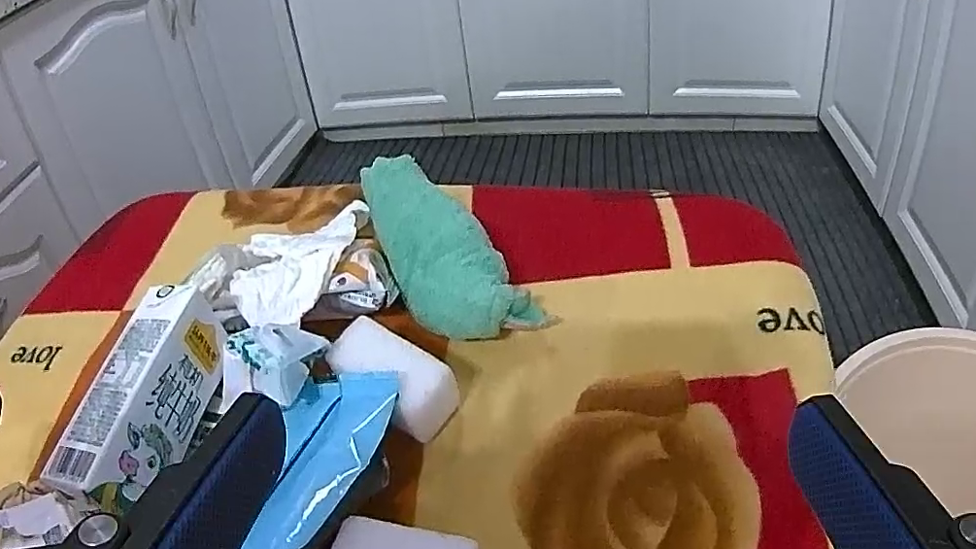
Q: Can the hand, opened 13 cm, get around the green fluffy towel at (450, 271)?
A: yes
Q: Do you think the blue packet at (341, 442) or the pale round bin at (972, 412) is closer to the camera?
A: The blue packet.
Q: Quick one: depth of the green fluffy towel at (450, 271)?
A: About 0.299 m.
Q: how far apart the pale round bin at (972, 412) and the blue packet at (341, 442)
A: I'd say 0.458 m.
